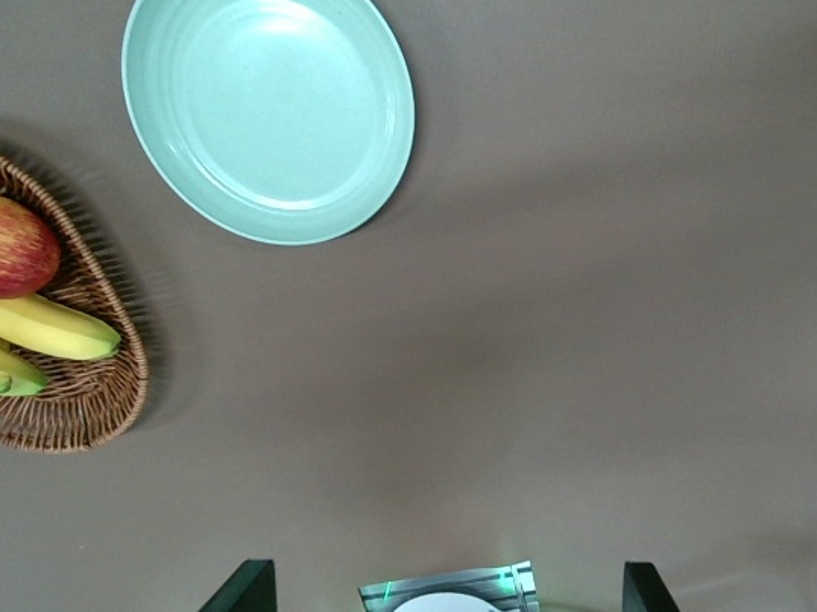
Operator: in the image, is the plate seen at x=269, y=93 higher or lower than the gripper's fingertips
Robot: higher
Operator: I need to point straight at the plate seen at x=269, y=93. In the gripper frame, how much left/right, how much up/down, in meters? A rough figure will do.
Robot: left 0.15 m and up 0.23 m
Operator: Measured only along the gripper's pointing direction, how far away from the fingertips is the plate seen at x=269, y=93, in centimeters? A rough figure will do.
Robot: roughly 28 cm
